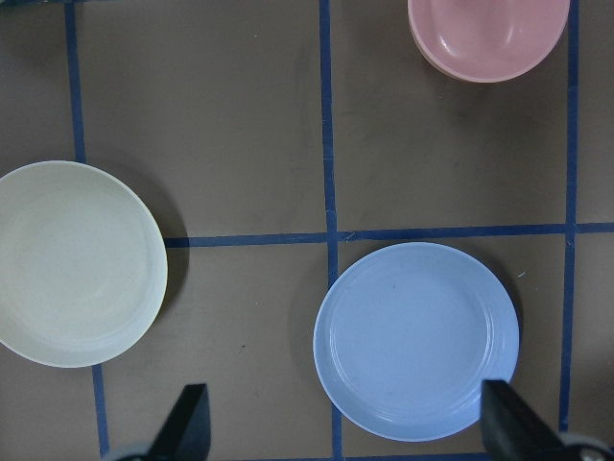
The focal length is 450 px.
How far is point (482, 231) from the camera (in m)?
0.449
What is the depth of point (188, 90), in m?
0.436
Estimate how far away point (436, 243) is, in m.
0.450
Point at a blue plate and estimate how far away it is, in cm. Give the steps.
Pixel: (415, 341)
Edge pixels: (349, 420), (479, 262)
Apparent size = √((479 - 349)² + (420 - 262)²) = 205 px
True size ≈ 20.2 cm
Distance = focal length × true size / apparent size = 450 × 20.2 / 205 = 44.3 cm
